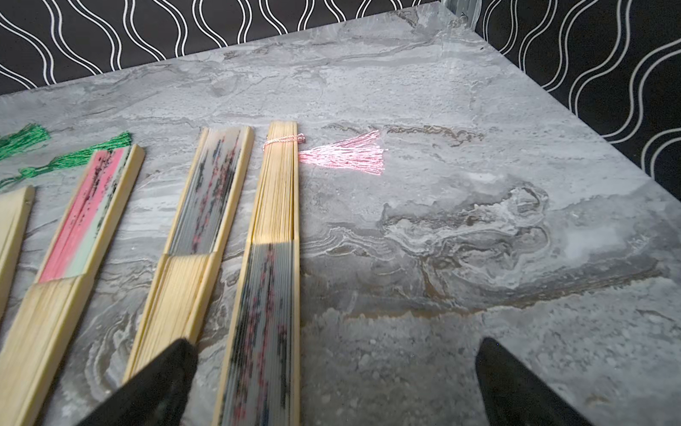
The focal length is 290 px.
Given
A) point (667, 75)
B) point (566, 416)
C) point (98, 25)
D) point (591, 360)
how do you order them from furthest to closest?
point (98, 25) → point (667, 75) → point (591, 360) → point (566, 416)

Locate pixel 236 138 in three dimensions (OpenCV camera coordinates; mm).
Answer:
(-82, -55, 222)

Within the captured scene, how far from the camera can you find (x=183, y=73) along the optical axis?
1.021 feet

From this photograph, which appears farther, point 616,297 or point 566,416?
point 616,297

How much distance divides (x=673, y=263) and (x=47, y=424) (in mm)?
313

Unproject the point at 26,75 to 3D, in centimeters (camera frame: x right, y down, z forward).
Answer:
(-39.2, -16.1, 34.5)

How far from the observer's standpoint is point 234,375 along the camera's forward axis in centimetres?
13.3

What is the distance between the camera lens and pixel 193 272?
0.160 meters

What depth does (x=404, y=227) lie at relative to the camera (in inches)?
6.95

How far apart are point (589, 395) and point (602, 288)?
5.1 centimetres

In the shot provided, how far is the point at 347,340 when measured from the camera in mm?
145

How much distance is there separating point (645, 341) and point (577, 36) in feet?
0.802

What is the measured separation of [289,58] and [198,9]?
5.85 inches

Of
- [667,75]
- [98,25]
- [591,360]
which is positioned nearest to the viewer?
[591,360]

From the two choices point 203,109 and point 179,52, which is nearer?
point 203,109

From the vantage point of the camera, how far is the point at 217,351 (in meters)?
0.147

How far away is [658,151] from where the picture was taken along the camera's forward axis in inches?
8.29

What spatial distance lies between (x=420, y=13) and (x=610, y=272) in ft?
1.068

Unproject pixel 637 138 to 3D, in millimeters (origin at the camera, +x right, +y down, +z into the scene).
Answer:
(232, -55, 222)

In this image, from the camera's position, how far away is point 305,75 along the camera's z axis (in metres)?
0.286

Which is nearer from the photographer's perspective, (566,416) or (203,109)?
(566,416)

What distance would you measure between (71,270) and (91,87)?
0.817ft

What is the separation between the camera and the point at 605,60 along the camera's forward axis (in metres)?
0.232
